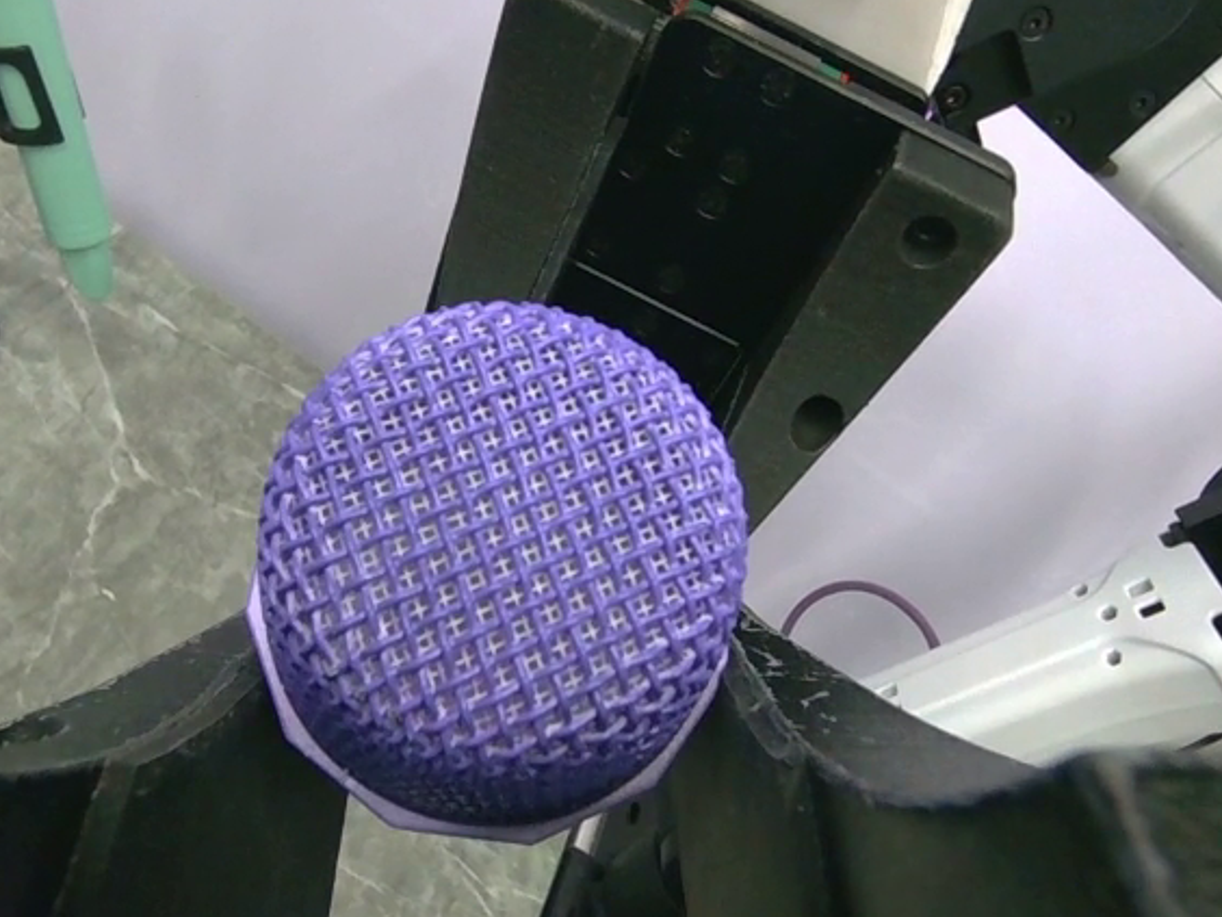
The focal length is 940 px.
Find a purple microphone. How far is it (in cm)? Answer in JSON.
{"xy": [499, 601], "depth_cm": 8.3}
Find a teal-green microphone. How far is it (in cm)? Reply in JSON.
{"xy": [83, 220], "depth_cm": 47.1}
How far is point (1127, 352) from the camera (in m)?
0.57
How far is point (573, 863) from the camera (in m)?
0.51
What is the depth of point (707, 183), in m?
0.16
